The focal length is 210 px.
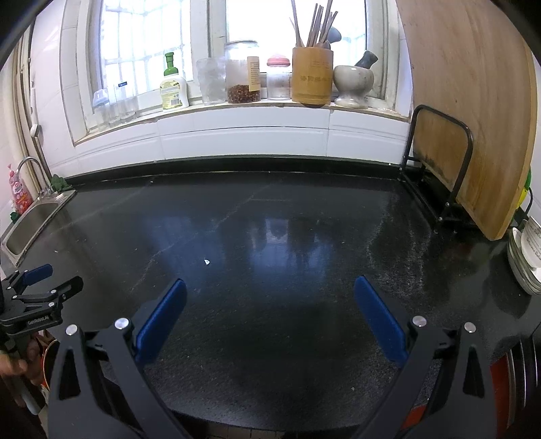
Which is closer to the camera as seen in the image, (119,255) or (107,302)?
(107,302)

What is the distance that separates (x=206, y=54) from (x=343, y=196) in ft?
1.64

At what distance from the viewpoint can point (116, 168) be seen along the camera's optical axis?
20.79 inches

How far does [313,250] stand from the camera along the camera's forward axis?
31.6 centimetres

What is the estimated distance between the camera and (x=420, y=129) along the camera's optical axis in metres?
0.37

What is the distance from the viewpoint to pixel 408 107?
38.7cm

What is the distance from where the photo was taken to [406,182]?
1.516 feet

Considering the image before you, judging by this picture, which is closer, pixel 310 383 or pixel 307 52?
pixel 310 383

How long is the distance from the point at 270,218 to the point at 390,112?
43.3cm

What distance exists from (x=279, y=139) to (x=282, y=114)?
0.208ft

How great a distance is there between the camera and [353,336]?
0.21 m

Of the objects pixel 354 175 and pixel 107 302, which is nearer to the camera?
pixel 107 302

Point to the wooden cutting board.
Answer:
(473, 101)

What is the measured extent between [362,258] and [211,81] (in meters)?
0.53

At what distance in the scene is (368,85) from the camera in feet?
1.21

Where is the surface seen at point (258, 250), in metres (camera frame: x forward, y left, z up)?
(0.317, 0.021, -0.044)

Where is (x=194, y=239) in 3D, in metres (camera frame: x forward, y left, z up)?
(0.335, 0.131, -0.031)

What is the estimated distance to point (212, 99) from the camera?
449 mm
